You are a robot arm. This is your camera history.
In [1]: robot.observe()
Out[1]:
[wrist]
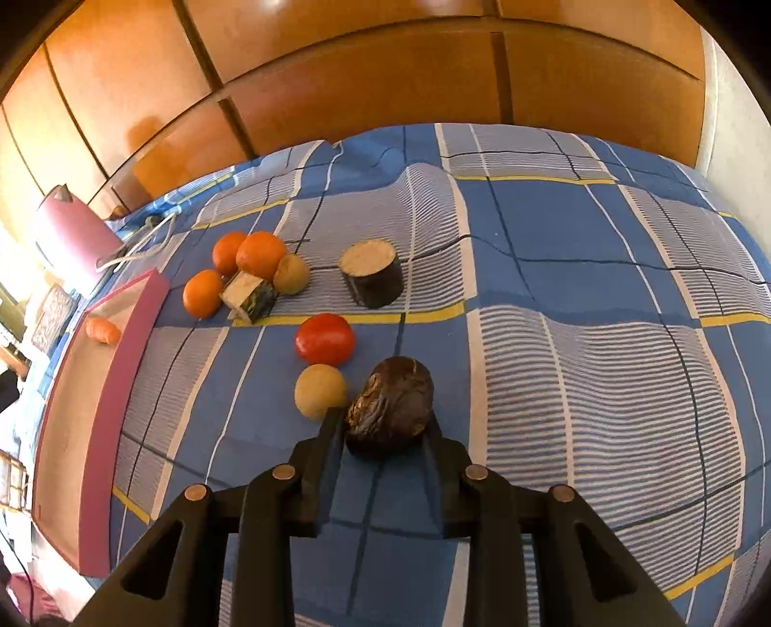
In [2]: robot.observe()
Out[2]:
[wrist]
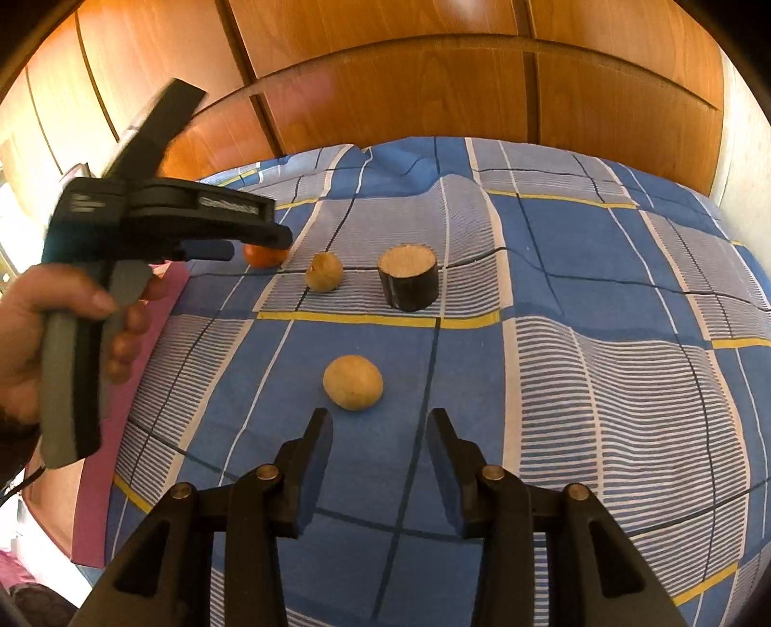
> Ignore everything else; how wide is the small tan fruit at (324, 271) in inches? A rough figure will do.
1 in
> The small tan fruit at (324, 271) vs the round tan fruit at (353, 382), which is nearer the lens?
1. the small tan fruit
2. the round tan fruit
2
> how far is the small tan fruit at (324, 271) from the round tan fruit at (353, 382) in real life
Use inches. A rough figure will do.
4 in
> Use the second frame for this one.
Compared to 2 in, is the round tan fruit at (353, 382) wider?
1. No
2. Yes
1
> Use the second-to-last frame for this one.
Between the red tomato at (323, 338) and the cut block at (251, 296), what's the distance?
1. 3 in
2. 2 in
1
